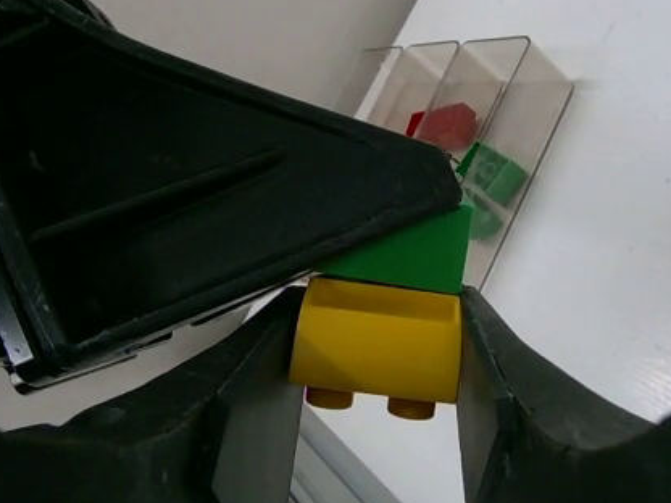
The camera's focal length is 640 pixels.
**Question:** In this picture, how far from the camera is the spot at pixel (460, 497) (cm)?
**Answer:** The spot at pixel (460, 497) sits about 39.5 centimetres away.

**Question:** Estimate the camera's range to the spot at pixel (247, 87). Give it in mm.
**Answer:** Approximately 126 millimetres.

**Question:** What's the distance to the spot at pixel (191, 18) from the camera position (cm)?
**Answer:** 67.1 centimetres or so.

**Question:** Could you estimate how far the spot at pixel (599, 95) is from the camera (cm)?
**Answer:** 43.6 centimetres from the camera.

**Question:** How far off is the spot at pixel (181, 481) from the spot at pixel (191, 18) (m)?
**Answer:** Close to 0.673 metres.

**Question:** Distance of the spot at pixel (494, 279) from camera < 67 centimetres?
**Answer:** Yep

